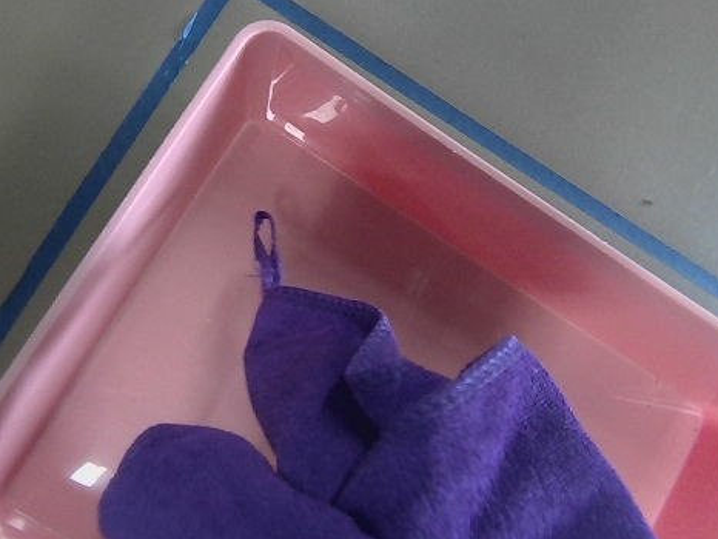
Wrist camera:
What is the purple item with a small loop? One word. Cloth
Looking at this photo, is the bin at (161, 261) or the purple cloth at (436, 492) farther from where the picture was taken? the bin
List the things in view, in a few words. Purple cloth, pink tray, blue tape, grey surface
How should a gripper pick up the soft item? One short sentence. Pinch a raised fold of the fabric and lift it slowly.
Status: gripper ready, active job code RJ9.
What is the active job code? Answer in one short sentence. The active job code is RJ9.
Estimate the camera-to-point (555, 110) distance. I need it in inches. about 15.7 in
